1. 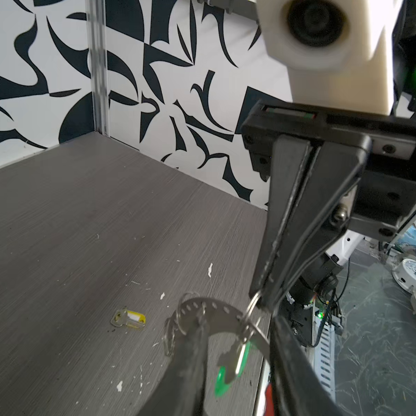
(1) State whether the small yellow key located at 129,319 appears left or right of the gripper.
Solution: left
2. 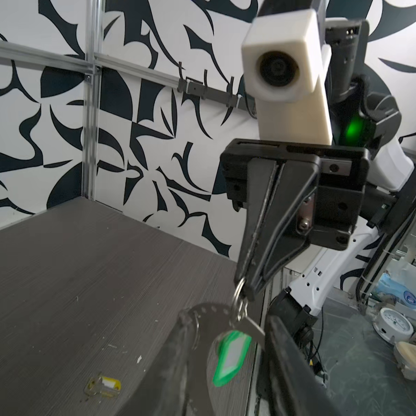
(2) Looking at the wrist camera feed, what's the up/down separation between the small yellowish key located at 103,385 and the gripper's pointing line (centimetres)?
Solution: down 33.8 centimetres
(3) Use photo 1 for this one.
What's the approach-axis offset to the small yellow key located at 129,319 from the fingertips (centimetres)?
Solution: ~20.4 centimetres
